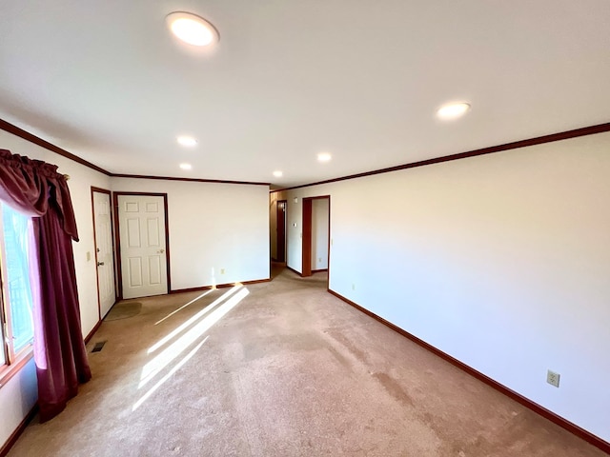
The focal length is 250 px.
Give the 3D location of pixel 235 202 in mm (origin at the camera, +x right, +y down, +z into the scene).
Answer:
(-1463, -555, 5340)

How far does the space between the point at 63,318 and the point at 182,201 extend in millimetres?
3018

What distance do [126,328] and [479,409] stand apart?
4165 millimetres

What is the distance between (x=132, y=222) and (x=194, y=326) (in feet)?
7.67

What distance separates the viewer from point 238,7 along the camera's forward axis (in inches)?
30.7

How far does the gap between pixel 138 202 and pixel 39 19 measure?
14.1 feet

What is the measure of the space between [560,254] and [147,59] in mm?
2983

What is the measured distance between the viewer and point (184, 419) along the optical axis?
1.98 metres

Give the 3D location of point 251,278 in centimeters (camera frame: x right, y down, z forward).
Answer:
(-121, 113, 569)

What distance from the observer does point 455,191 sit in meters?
2.74

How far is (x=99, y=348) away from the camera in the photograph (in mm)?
2984

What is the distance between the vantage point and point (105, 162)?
3291 mm

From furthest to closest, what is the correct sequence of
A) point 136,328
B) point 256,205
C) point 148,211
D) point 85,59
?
1. point 256,205
2. point 148,211
3. point 136,328
4. point 85,59

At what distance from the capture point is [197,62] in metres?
1.07

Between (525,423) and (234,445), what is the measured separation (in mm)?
2263

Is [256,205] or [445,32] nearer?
[445,32]

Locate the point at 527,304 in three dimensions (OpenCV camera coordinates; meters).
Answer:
(1.93, 0.66, 2.19)

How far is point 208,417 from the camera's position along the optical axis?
6.57 feet

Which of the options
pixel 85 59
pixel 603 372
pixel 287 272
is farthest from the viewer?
pixel 287 272

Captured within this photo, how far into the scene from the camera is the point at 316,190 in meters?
5.49

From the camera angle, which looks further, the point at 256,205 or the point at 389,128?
the point at 256,205

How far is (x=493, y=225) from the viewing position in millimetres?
2412

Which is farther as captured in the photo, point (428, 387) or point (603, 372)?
point (428, 387)
